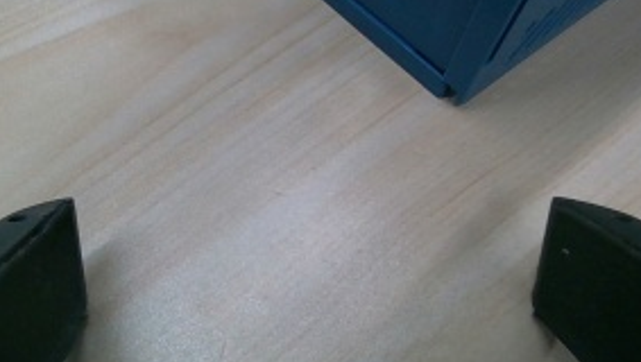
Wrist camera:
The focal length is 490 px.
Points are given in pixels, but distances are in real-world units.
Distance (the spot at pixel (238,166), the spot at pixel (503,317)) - 68 millimeters
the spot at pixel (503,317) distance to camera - 109 millimeters
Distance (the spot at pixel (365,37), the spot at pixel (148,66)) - 61 millimeters
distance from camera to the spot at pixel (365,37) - 142 millimeters
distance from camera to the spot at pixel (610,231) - 78 millimeters
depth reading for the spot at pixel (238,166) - 119 millimeters
